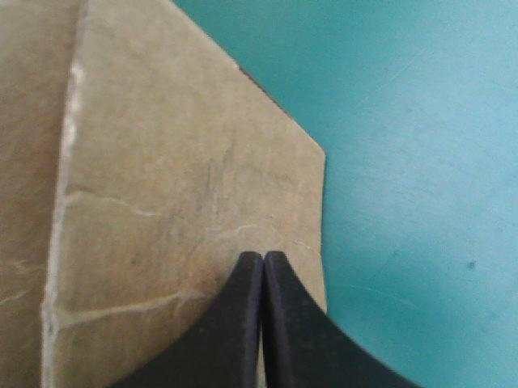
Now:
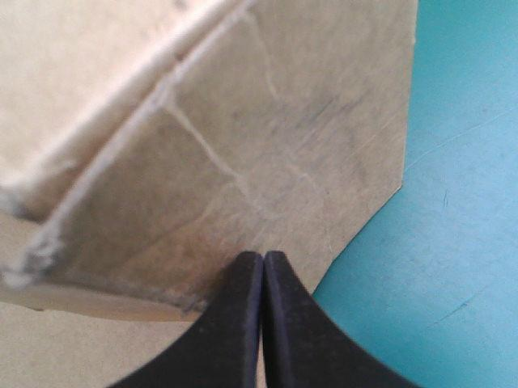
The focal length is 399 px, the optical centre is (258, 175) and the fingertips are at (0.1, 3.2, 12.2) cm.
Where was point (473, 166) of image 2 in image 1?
[383, 126]
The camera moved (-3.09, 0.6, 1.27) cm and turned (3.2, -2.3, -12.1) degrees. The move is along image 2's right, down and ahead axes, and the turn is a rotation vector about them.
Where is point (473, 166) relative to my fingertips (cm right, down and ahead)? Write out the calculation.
Match in image 1: (383, 126)
Lens distortion: small
Corrected for the turn = (383, 126) rotated by (-3.2, 2.3, 12.1) degrees = (406, 177)
Parallax in x = 406 - 473 = -67 px
Pixels from centre = 406 - 258 = 148 px
Depth = (focal length * move right - pixels from centre * move ahead) / parallax = (399 * (-3.09) - 148 * 1.27) / (-67) = (-1232.91 - 187.96) / (-67) = -1420.87 / (-67) = 21.2 cm
Right of the camera = (x - centre x) * depth / focal length = (473 - 258) * 21.2 / 399 = 11.4 cm
Down from the camera = (y - centre y) * depth / focal length = (166 - 175) * 21.2 / 399 = -0.5 cm
Offset = (right, down, depth) - fingertips = (11.4, -0.5, 21.2) - (0.1, 3.2, 12.2) = (11.3, -3.7, 9.0) cm
If I closed now, would that point be between the fingertips? no
